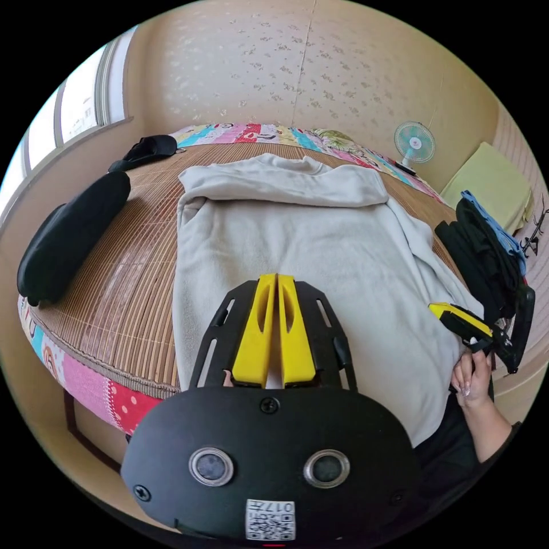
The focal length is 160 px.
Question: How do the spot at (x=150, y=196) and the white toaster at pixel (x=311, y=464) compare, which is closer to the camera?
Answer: There isn't a white toaster in this view.

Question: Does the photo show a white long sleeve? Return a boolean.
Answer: True

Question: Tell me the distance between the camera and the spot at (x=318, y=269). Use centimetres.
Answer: The spot at (x=318, y=269) sits about 22.1 cm away.

